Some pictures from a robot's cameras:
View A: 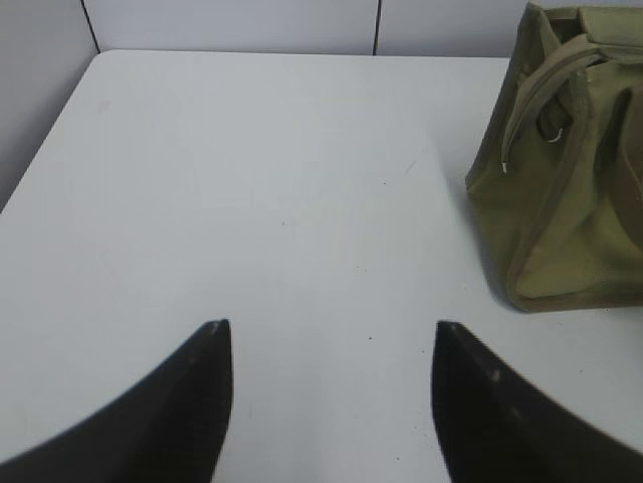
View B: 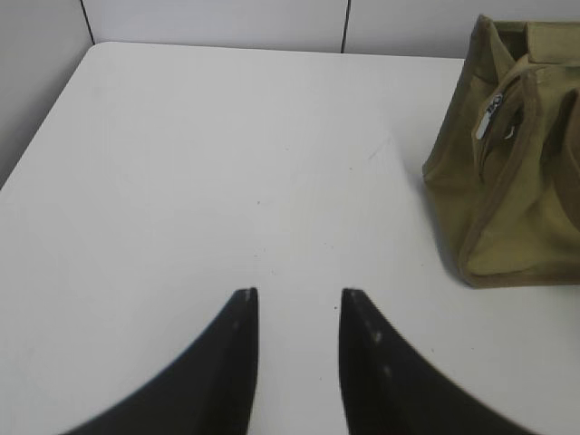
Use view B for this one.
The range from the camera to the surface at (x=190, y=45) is 73.2 centimeters.
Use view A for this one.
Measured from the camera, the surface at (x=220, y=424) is 10.9 centimeters away.
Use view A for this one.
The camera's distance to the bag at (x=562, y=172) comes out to 34.6 centimeters.
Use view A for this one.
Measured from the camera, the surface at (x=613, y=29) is 32.2 centimeters away.
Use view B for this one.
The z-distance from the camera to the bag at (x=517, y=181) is 35.1 centimeters.
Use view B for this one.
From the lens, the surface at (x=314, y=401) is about 35.2 centimeters away.
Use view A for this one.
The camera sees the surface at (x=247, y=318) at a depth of 41.8 centimeters.
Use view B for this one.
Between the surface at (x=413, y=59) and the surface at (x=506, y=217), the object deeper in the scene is the surface at (x=413, y=59).
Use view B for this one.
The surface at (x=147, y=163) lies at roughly 53.0 centimeters from the camera.
